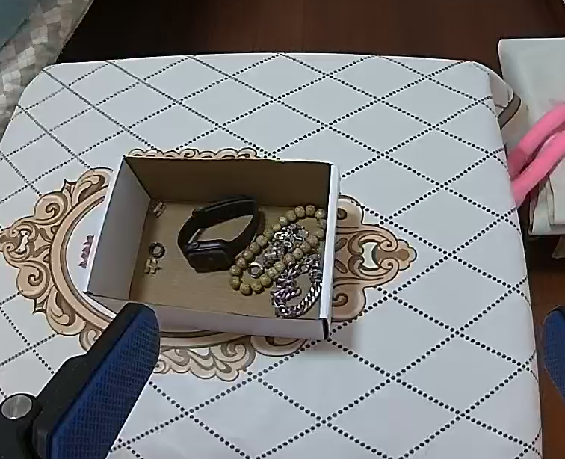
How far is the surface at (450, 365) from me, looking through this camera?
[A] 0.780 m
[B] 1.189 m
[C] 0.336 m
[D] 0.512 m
[C] 0.336 m

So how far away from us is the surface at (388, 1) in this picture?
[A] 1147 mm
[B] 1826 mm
[A] 1147 mm

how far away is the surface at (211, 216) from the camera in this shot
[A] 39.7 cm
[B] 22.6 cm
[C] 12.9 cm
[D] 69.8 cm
[A] 39.7 cm

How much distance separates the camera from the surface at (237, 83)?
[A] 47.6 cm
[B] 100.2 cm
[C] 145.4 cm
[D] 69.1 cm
[A] 47.6 cm

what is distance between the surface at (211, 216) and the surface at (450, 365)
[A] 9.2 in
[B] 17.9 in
[A] 9.2 in

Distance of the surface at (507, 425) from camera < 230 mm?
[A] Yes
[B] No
[B] No

